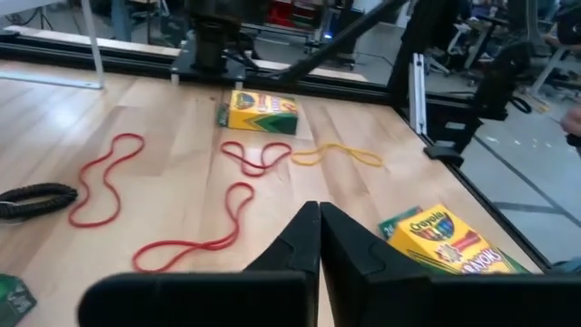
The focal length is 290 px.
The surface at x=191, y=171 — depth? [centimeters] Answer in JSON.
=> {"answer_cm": 32.0}
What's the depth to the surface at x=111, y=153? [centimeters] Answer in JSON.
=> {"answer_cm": 31.9}
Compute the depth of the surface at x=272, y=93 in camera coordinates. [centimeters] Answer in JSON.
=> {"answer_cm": 54.2}
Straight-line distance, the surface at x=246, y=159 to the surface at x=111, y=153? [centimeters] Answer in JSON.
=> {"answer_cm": 14.7}
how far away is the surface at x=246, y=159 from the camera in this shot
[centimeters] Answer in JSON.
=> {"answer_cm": 35.7}
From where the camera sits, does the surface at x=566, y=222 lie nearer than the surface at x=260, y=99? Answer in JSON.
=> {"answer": false}
